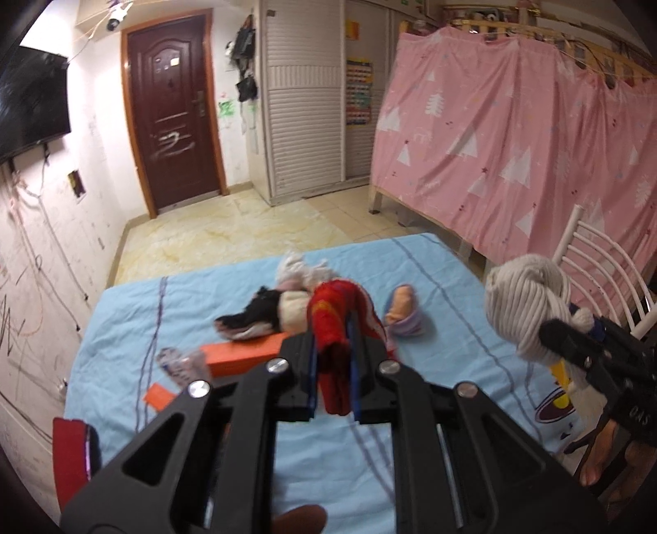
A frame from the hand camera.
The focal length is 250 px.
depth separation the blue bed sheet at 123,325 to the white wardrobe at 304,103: 155.0 centimeters.
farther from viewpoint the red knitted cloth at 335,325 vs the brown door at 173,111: The brown door.
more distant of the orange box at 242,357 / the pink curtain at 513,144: The pink curtain.
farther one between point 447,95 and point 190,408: Point 447,95.
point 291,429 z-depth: 17.7 centimeters.
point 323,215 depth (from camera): 205.3 centimeters.
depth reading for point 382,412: 6.4 centimeters.
